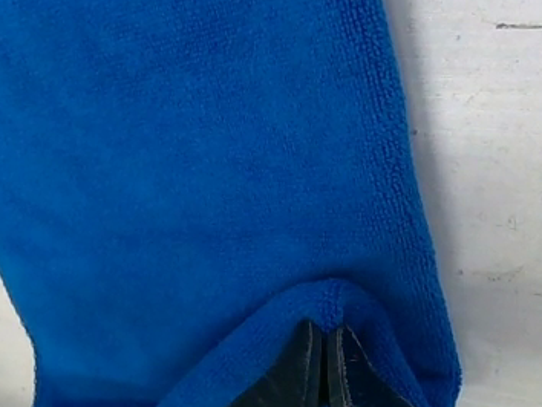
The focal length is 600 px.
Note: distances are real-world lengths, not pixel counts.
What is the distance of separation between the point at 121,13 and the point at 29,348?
133 mm

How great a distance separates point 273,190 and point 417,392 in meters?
0.063

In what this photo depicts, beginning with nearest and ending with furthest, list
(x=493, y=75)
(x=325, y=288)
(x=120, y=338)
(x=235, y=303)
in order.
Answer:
(x=493, y=75) → (x=325, y=288) → (x=235, y=303) → (x=120, y=338)

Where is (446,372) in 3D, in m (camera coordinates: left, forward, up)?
(-0.046, 0.151, -0.044)

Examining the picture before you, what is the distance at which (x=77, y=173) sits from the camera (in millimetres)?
176

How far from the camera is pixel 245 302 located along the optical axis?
0.169m

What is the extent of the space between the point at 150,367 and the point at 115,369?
15mm

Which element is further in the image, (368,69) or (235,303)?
(235,303)

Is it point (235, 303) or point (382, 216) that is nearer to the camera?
point (382, 216)

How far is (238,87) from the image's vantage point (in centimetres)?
14.7

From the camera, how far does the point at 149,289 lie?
183 millimetres

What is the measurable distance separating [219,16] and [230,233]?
54mm

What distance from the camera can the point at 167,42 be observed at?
5.90 inches

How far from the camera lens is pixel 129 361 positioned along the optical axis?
19.9 cm

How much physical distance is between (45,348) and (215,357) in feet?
0.260

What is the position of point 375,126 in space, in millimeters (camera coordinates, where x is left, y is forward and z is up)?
(-24, 136, 17)

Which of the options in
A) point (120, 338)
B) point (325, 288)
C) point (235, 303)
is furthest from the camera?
point (120, 338)

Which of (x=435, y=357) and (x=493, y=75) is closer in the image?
(x=493, y=75)

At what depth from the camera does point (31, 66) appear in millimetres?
168

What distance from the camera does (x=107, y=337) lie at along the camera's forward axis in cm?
19.9

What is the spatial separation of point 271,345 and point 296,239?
2.8cm

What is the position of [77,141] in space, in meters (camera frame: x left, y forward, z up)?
(0.052, 0.171, 0.016)

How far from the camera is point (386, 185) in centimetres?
14.0
